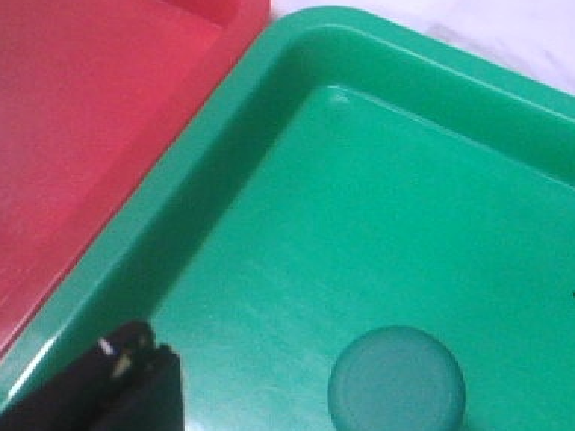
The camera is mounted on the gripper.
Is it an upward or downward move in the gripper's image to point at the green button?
down
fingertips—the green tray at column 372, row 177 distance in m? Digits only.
0.210
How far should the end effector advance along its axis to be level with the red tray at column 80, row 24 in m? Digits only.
0.262
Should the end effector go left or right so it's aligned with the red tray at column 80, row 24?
left
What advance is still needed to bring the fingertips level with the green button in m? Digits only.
0.074
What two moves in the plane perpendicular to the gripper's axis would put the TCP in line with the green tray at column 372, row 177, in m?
0.013 left, then 0.047 down
